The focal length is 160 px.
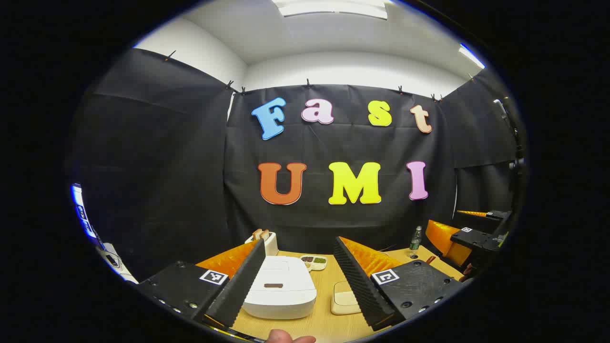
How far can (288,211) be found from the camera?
2.971ft

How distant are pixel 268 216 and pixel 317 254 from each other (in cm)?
42.3

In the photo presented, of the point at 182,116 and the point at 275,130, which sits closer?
the point at 182,116

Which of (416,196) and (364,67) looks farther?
(364,67)

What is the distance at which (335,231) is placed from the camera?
2.809 feet

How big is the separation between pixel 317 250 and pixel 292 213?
1.068 ft

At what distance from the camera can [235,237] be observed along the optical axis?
35.99 inches

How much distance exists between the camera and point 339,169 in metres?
0.909

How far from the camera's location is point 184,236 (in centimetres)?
57.7

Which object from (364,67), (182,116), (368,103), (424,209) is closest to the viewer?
(182,116)

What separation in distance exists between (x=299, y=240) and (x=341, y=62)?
1.791 metres

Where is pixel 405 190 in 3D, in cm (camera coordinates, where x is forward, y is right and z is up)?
(82.7, 65.2, -12.9)

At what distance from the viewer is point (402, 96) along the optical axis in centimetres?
85.1

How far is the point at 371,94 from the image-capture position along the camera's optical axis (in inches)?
35.12

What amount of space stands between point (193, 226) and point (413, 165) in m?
1.433

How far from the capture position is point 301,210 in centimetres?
89.8

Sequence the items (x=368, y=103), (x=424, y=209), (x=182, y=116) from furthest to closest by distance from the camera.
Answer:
(x=368, y=103), (x=424, y=209), (x=182, y=116)

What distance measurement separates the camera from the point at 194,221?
2.183 feet

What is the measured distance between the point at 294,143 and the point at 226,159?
0.483 metres

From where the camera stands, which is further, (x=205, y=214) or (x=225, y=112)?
(x=225, y=112)

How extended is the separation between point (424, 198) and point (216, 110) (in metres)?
1.568

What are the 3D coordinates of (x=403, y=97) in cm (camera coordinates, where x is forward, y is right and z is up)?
(85.1, 76.0, 66.0)

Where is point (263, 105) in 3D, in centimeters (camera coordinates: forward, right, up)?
(97.3, -29.6, 55.2)
